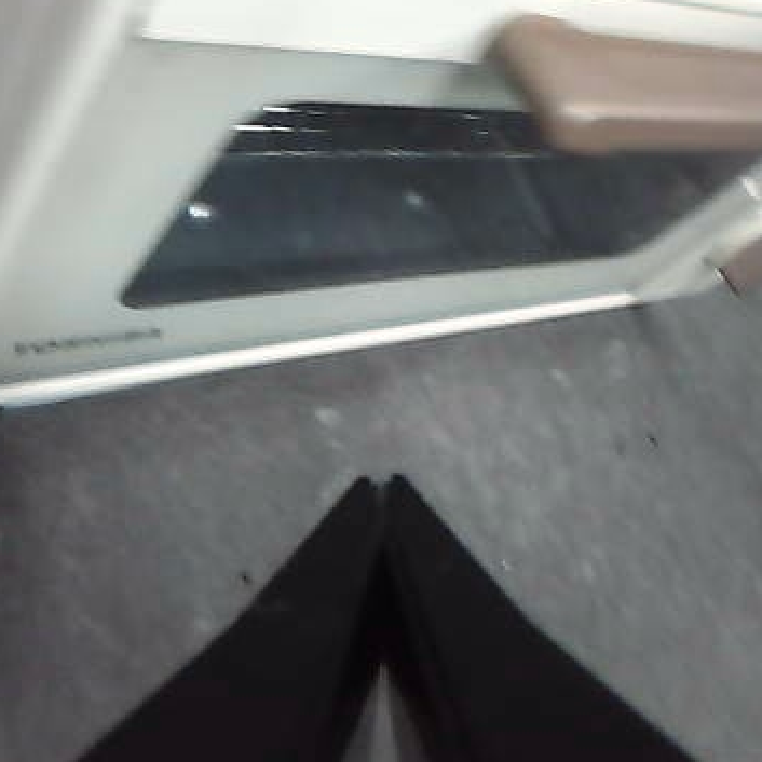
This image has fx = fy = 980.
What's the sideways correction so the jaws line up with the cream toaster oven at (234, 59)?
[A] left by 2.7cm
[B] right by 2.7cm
[A] left by 2.7cm
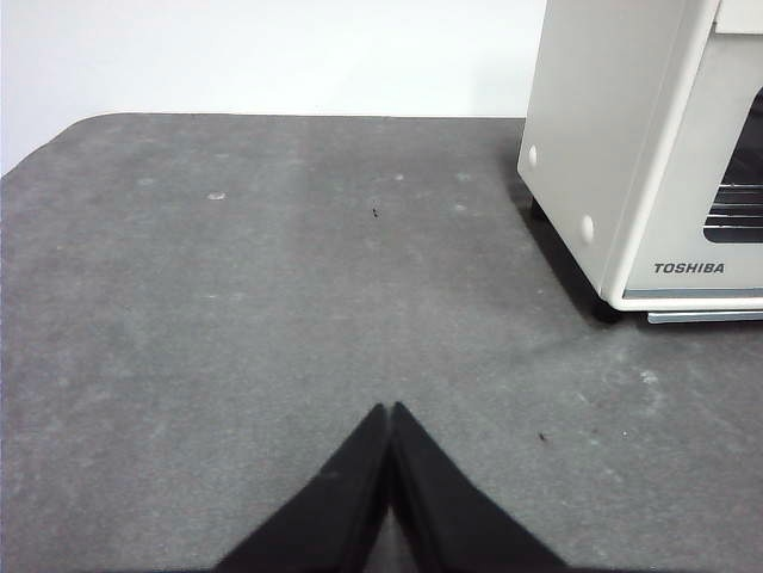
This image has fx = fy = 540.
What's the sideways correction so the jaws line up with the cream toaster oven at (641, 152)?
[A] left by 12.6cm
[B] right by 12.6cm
[B] right by 12.6cm
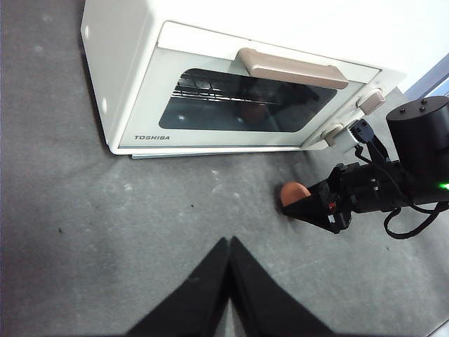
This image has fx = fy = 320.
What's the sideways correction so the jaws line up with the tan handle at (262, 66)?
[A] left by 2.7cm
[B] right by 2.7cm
[B] right by 2.7cm
